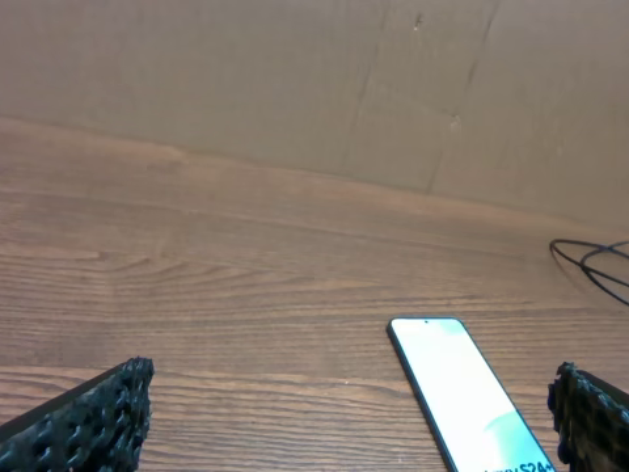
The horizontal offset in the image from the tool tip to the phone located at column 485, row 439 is 0.088 m right.
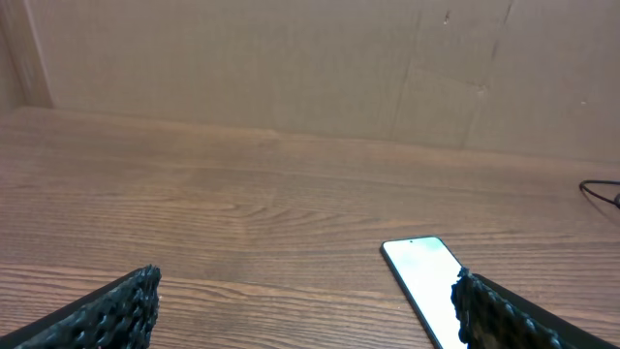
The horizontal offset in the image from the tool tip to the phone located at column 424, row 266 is 0.120 m right.
